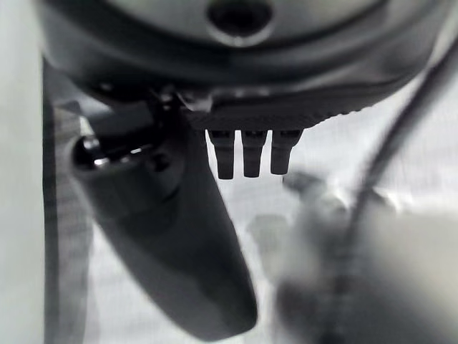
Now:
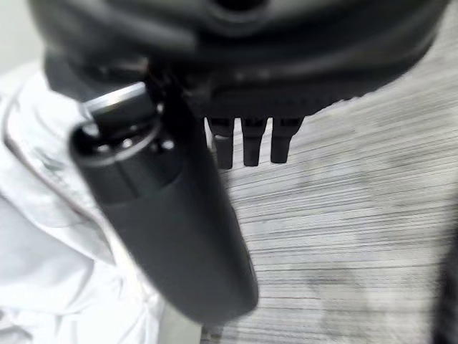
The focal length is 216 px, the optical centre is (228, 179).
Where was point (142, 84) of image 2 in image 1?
moved
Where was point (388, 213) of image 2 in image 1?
hidden
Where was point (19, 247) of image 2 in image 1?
out of view
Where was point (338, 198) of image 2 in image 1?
hidden
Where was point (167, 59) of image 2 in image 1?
on the gripper
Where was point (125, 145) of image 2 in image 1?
moved
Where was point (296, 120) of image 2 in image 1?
on the gripper
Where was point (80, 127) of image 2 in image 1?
on the gripper
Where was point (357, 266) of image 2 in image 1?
hidden
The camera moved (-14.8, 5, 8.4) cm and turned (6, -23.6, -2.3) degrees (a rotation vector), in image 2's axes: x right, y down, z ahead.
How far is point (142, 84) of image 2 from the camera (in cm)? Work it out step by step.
Same point in image 1: it moved, so can't triangulate
Estimated depth ≈ 4.7 cm
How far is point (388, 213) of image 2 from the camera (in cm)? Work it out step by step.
Same point in image 1: hidden, so can't triangulate
Estimated depth ≈ 49.5 cm
